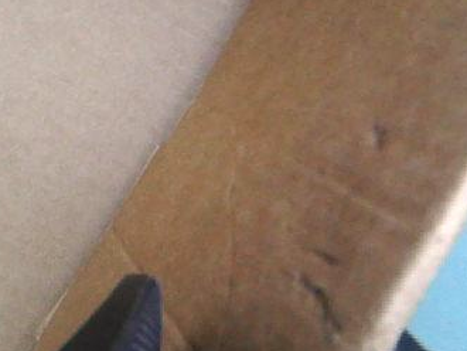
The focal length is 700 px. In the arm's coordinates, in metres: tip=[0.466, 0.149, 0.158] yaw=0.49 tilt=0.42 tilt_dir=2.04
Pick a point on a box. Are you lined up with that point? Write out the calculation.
Box: pixel (378, 119)
Where the gripper would land: (242, 326)
Offset right in the image: about 0.019 m
Offset up in the image: about 0.035 m
Image right, in the arm's axes = (cos(yaw), sin(yaw)) = (cos(0.49), sin(0.49)) = (0.882, 0.471)
Image up, in the arm's axes = (-sin(yaw), cos(yaw)) = (-0.471, 0.882)
Move = offset right * image right + offset up * image up = 0.019 * (0.882, 0.471) + 0.035 * (-0.471, 0.882) = (0.000, 0.040) m
New position = tip + move = (0.466, 0.149) + (0.000, 0.040) = (0.466, 0.189) m
Length of the move = sqrt(0.000^2 + 0.040^2) = 0.040 m
Lined up (within 0.02 m)? 0.040 >= 0.02, so no
